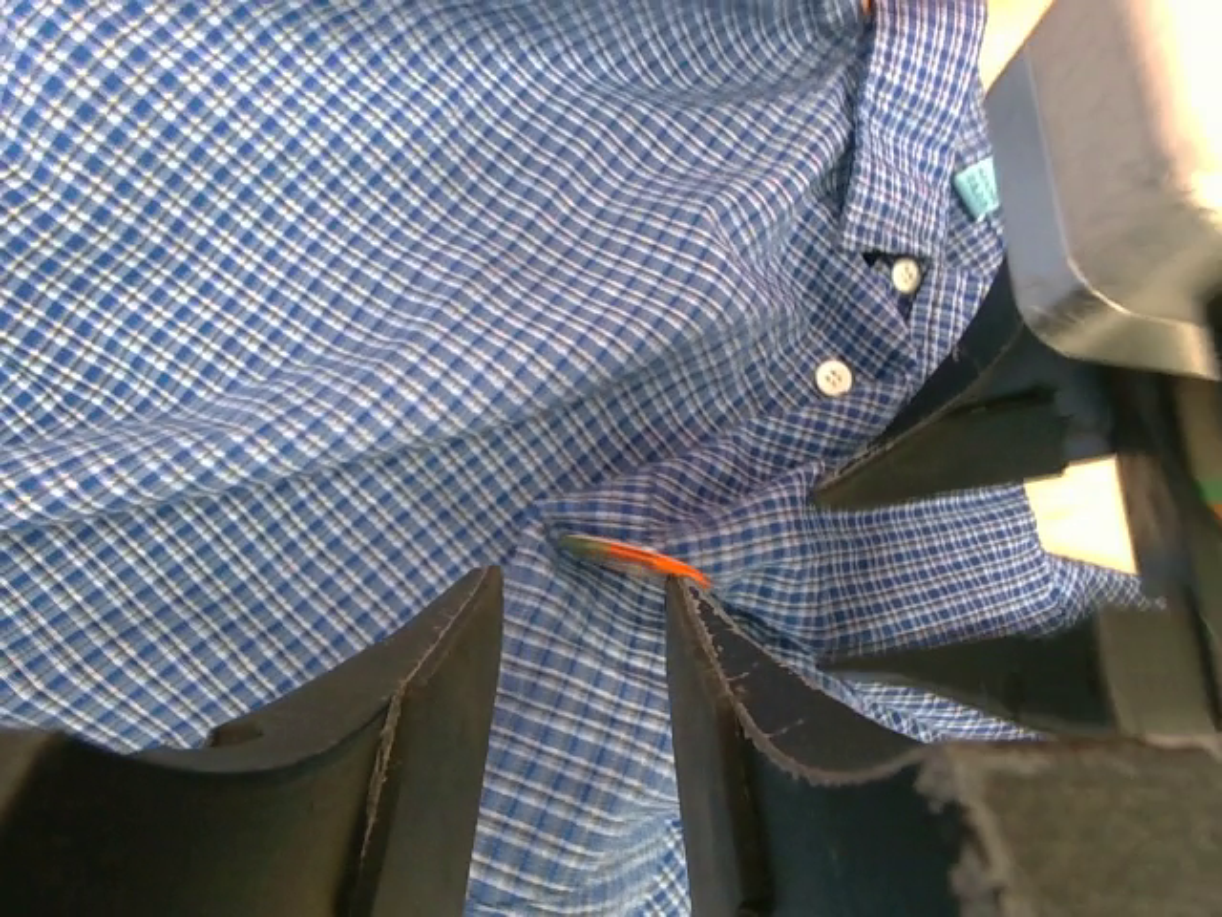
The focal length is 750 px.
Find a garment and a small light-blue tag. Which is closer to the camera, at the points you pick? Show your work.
Garment: pixel (392, 295), depth ≈ 22.0 cm
Small light-blue tag: pixel (974, 182), depth ≈ 28.0 cm
Compare the depths: 22.0 < 28.0
Answer: garment
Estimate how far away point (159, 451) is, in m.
0.197
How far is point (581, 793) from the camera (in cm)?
19.2
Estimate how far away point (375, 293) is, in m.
0.219
